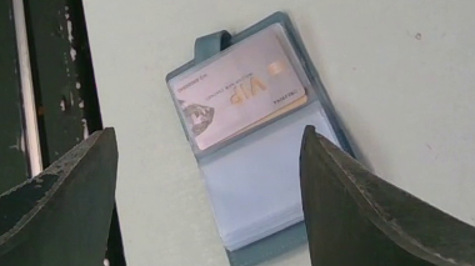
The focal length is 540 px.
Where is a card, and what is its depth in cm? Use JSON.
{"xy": [235, 93], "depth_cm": 38.5}
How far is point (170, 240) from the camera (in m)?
0.389
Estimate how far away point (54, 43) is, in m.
0.483
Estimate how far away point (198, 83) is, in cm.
39.7
